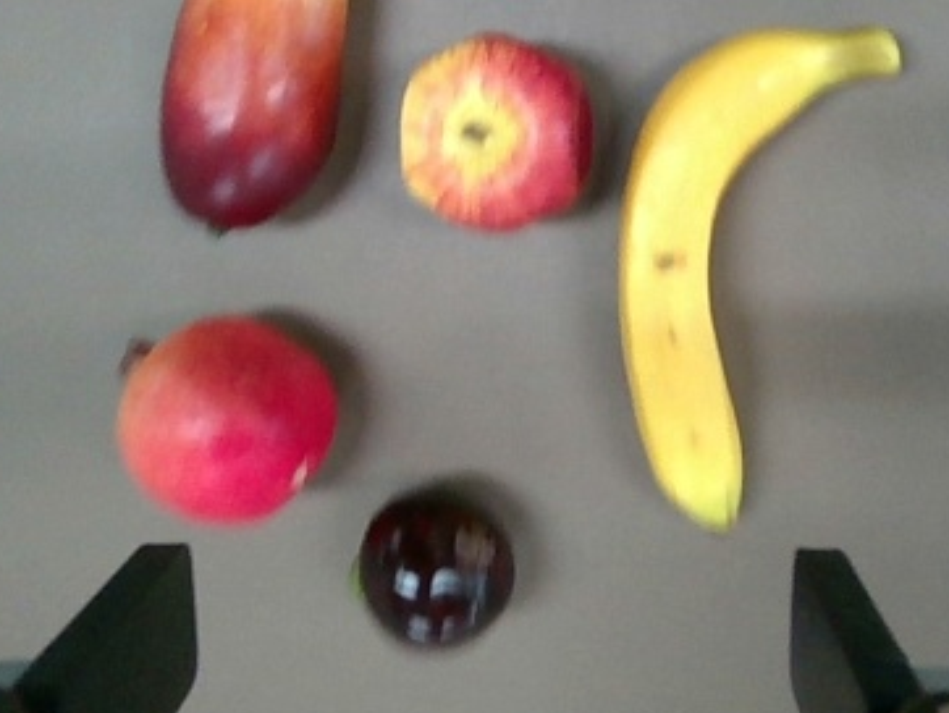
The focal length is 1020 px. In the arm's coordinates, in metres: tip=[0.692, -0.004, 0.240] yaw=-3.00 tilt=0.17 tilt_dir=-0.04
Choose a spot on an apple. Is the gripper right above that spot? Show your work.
Apple: at (499, 116)
Going straight down, the gripper lands at: (625, 355)
Error right in the image ≈ -0.037 m
Error up in the image ≈ 0.086 m
Image right, in the arm's axes = (cos(yaw), sin(yaw)) = (cos(-3.00), sin(-3.00)) = (-0.990, -0.141)
Image up, in the arm's axes = (-sin(yaw), cos(yaw)) = (0.141, -0.990)
Move = error right × image right + error up × image up = -0.037 × (-0.990, -0.141) + 0.086 × (0.141, -0.990) = (0.049, -0.080) m
Target = tip + move = (0.692, -0.004) + (0.049, -0.080) = (0.741, -0.084) m
Distance to move = √(0.049² + (-0.080)²) = 0.094 m
Lined up (within 0.02 m)? 0.094 ≥ 0.02, so no
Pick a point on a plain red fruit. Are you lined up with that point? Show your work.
Plain red fruit: at (229, 404)
Going straight down, the gripper lands at: (625, 355)
Error right in the image ≈ -0.140 m
Error up in the image ≈ -0.014 m
Image right, in the arm's axes = (cos(yaw), sin(yaw)) = (cos(-3.00), sin(-3.00)) = (-0.990, -0.141)
Image up, in the arm's axes = (-sin(yaw), cos(yaw)) = (0.141, -0.990)
Move = error right × image right + error up × image up = -0.140 × (-0.990, -0.141) + (-0.014) × (0.141, -0.990) = (0.137, 0.034) m
Target = tip + move = (0.692, -0.004) + (0.137, 0.034) = (0.829, 0.030) m
Distance to move = √(0.137² + 0.034²) = 0.141 m
Lined up (within 0.02 m)? 0.141 ≥ 0.02, so no
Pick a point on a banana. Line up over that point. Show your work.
Banana: at (737, 95)
Going straight down, the gripper lands at: (625, 355)
Error right in the image ≈ 0.041 m
Error up in the image ≈ 0.092 m
Image right, in the arm's axes = (cos(yaw), sin(yaw)) = (cos(-3.00), sin(-3.00)) = (-0.990, -0.141)
Image up, in the arm's axes = (-sin(yaw), cos(yaw)) = (0.141, -0.990)
Move = error right × image right + error up × image up = 0.041 × (-0.990, -0.141) + 0.092 × (0.141, -0.990) = (-0.028, -0.097) m
Target = tip + move = (0.692, -0.004) + (-0.028, -0.097) = (0.664, -0.101) m
Distance to move = √((-0.028)² + (-0.097)²) = 0.101 m
Lined up to begin with (within 0.02 m)? 0.101 ≥ 0.02, so no
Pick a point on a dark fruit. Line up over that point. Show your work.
Dark fruit: at (433, 562)
Going straight down, the gripper lands at: (625, 355)
Error right in the image ≈ -0.070 m
Error up in the image ≈ -0.076 m
Image right, in the arm's axes = (cos(yaw), sin(yaw)) = (cos(-3.00), sin(-3.00)) = (-0.990, -0.141)
Image up, in the arm's axes = (-sin(yaw), cos(yaw)) = (0.141, -0.990)
Move = error right × image right + error up × image up = -0.070 × (-0.990, -0.141) + (-0.076) × (0.141, -0.990) = (0.059, 0.085) m
Target = tip + move = (0.692, -0.004) + (0.059, 0.085) = (0.751, 0.081) m
Distance to move = √(0.059² + 0.085²) = 0.103 m
Lined up to begin with (within 0.02 m)? 0.103 ≥ 0.02, so no
